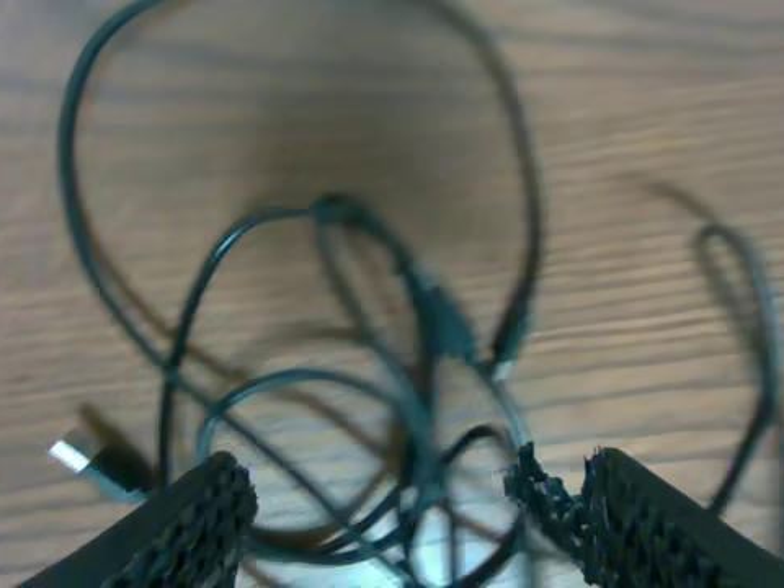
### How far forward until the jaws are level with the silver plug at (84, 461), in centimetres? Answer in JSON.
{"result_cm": 7.2}

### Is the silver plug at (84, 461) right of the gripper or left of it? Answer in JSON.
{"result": "left"}

